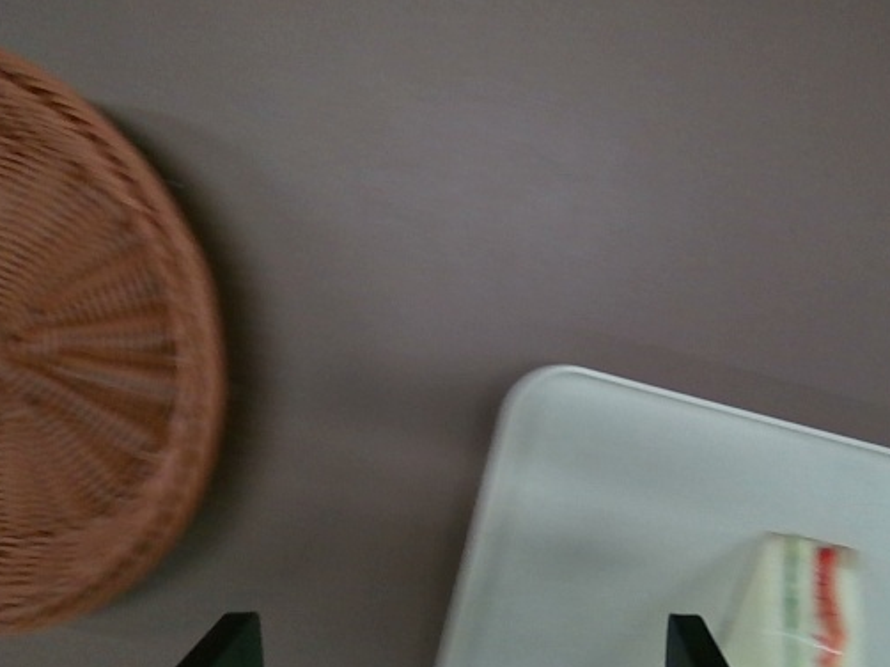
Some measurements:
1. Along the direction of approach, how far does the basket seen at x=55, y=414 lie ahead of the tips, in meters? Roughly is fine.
Around 0.21 m
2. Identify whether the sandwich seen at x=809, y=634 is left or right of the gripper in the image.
Right
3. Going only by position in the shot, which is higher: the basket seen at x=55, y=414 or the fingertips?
The basket seen at x=55, y=414
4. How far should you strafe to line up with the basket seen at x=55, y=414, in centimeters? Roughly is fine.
Left: 24 cm
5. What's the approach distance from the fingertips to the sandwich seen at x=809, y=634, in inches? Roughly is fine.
Around 6 in
